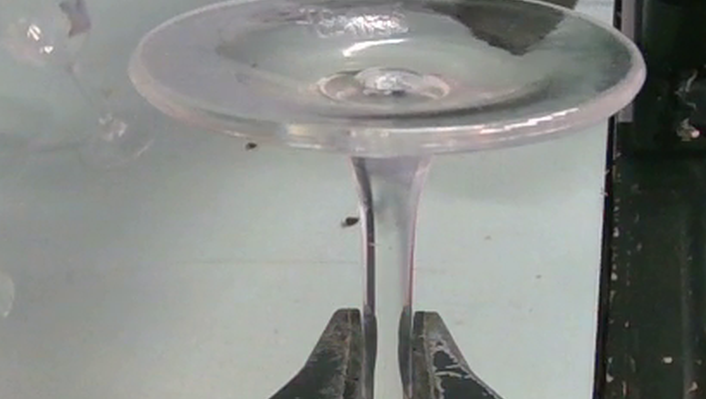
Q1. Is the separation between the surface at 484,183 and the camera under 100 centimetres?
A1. yes

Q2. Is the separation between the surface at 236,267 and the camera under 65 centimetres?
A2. yes

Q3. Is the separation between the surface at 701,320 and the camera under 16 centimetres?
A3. no

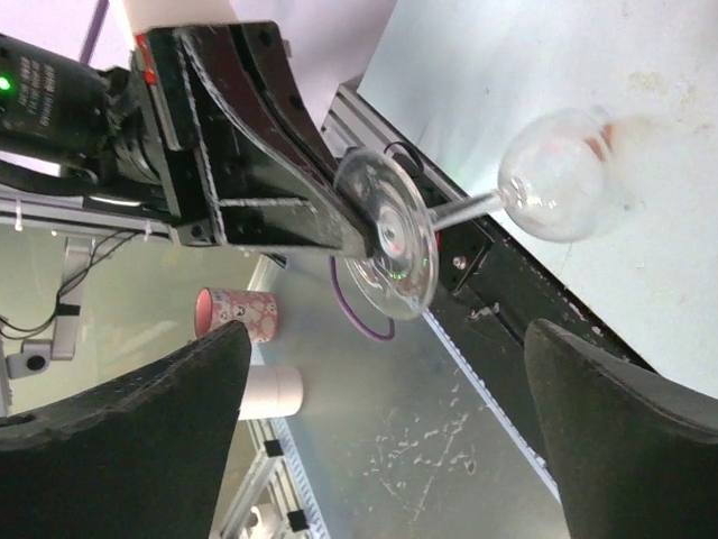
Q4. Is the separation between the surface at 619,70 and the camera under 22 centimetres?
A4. no

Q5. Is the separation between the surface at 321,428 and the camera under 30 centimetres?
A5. no

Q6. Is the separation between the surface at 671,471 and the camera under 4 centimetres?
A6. no

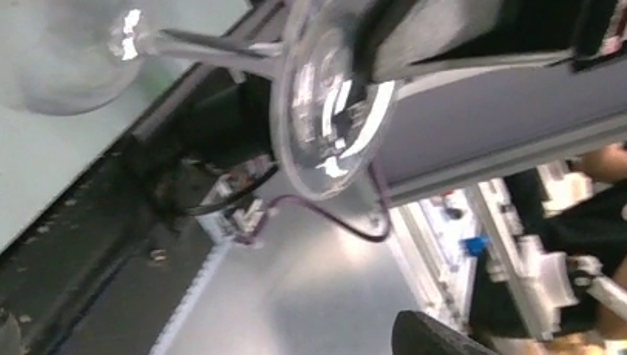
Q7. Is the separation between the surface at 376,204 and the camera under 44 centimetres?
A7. no

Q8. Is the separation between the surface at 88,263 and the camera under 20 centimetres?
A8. no

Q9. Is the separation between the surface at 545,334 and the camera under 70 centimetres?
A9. no

